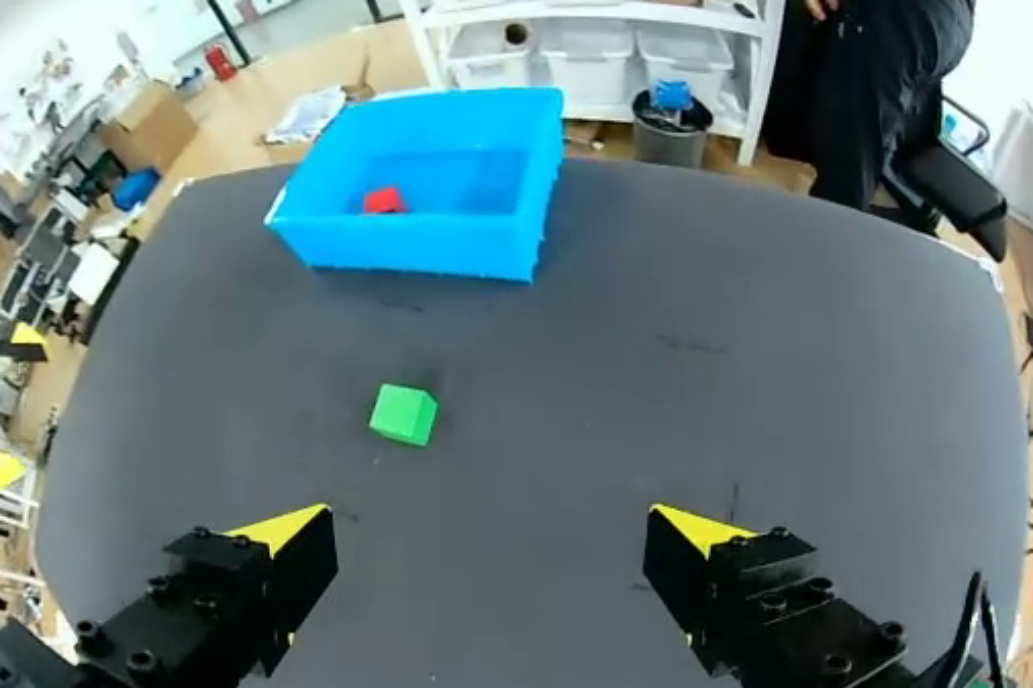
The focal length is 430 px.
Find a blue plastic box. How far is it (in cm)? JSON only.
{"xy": [472, 156], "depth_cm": 38.6}
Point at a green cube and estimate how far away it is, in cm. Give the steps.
Pixel: (403, 415)
Endpoints: (376, 405), (434, 423)
Apparent size = sqrt((434 - 376)^2 + (423 - 405)^2) = 61 px
Physical size ≈ 3.9 cm
Depth = focal length * physical size / apparent size = 430 * 3.9 / 61 = 27.5 cm
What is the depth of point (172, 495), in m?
0.289
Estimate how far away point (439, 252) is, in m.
0.301
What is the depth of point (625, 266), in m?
0.308
